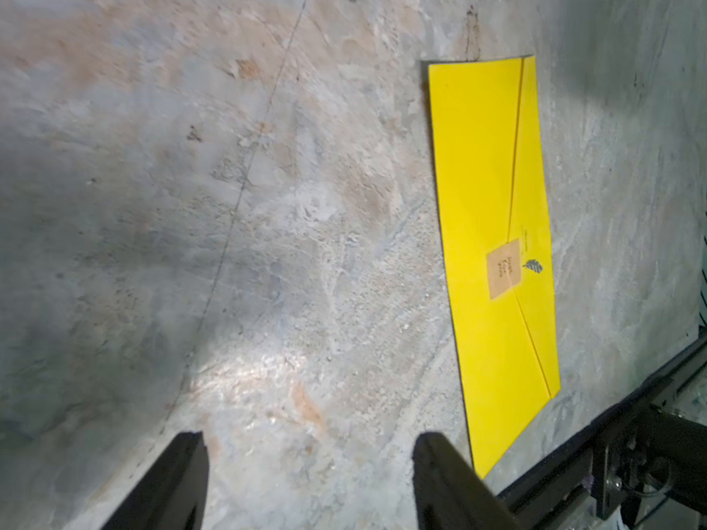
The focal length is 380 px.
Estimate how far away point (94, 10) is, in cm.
10.6
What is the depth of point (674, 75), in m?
0.39
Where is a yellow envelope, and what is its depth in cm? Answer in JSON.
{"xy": [485, 111], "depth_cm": 20.8}
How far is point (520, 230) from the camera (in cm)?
23.8
